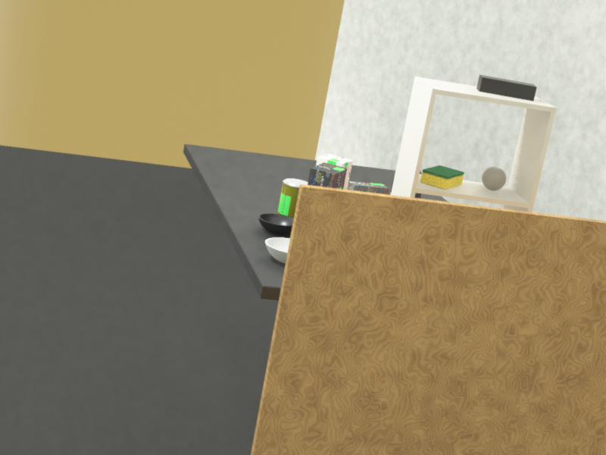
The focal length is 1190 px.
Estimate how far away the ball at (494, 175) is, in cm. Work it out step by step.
Physical span ≈ 5.4 cm
Edges: (494, 166), (494, 189)
Span in pixels = 189 - 166 = 23 px
Distance = focal length · physical span / span in pixels = 1190 · 5.4 / 23 = 279.4 cm
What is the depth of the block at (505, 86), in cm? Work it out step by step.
Physical span ≈ 13.1 cm
Edges: (478, 82), (534, 92)
Span in pixels = √((534 - 478)² + (92 - 82)²) = 57 px
Distance = focal length · physical span / span in pixels = 1190 · 13.1 / 57 = 273.5 cm
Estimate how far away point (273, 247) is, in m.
2.784
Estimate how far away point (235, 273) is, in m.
5.567
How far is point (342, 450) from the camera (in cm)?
247.7
